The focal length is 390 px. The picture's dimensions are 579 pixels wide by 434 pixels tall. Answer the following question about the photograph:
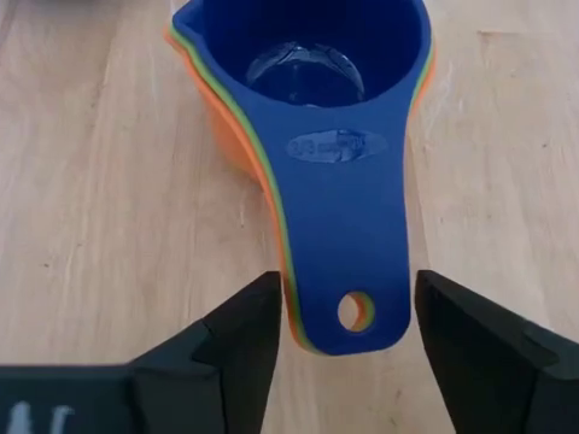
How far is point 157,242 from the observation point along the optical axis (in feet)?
0.490

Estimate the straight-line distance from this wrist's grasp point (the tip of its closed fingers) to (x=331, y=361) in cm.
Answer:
4.2

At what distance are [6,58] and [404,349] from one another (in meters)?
0.207

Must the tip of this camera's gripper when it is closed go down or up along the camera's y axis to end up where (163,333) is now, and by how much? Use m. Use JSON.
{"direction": "down", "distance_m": 0.021}

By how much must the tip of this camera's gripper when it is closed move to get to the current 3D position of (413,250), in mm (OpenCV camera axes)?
(33, -6, 45)

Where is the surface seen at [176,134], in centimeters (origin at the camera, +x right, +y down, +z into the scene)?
(-4.7, -3.5, 16.8)

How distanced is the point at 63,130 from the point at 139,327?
0.292 feet

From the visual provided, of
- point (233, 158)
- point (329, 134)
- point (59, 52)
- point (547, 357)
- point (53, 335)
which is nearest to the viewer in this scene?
point (547, 357)

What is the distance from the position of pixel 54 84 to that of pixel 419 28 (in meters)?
0.152

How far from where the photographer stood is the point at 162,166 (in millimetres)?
162

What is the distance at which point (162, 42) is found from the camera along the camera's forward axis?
18.6 cm

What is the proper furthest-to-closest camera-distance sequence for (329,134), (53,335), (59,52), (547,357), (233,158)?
(59,52), (233,158), (53,335), (329,134), (547,357)

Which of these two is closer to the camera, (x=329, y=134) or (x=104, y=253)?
(x=329, y=134)

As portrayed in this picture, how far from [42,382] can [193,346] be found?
3.0 centimetres

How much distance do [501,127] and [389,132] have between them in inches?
4.33

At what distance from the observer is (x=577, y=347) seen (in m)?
0.061

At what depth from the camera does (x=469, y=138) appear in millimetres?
176

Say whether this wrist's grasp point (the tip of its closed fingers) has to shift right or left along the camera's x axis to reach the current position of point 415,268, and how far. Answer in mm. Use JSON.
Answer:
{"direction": "right", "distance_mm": 33}

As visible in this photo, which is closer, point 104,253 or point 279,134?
point 279,134

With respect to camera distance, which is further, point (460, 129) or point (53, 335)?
point (460, 129)

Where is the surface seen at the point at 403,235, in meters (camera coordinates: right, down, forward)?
(0.028, 0.005, 0.096)

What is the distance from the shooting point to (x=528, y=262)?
15.4cm

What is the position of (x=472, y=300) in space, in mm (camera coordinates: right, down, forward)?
(39, 18, 82)

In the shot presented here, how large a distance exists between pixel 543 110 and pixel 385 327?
6.15 inches

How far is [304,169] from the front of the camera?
0.098 metres

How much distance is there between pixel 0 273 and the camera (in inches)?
5.61

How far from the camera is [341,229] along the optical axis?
95 mm
